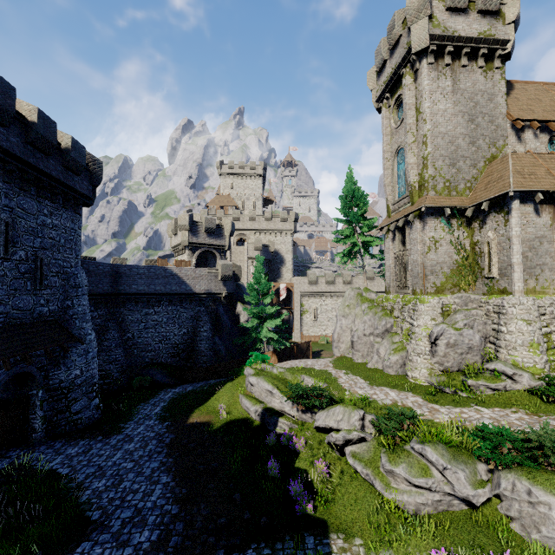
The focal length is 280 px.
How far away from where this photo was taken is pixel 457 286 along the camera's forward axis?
18.0 meters

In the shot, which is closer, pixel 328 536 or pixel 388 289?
pixel 328 536

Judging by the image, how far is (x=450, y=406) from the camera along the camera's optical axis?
42.6 ft

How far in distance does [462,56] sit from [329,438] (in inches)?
980

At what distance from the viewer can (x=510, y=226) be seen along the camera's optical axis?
1535cm

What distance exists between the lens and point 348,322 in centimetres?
2566

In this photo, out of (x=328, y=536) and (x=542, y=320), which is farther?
(x=542, y=320)

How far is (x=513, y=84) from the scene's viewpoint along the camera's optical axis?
2209 cm

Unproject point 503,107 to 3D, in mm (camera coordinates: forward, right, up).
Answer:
(18922, 15404, 11560)

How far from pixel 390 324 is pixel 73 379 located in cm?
2116

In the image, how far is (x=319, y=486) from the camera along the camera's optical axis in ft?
36.2

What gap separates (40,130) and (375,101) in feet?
80.0

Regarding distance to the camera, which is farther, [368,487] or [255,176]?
[255,176]

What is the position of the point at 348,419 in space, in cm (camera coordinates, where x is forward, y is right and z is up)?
(1198, 305, -612)

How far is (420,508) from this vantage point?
8703 mm

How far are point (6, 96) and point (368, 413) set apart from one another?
2089cm

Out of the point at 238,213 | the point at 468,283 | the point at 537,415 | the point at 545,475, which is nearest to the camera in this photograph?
the point at 545,475

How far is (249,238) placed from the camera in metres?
52.9

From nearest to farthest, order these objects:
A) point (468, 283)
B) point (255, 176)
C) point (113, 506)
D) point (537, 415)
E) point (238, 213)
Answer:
point (113, 506), point (537, 415), point (468, 283), point (238, 213), point (255, 176)

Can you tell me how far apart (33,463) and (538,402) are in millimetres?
23108

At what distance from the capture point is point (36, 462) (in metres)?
13.1

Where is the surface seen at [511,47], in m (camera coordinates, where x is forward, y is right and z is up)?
(18.52, 15.59, 15.36)

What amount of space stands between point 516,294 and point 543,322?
5.73ft
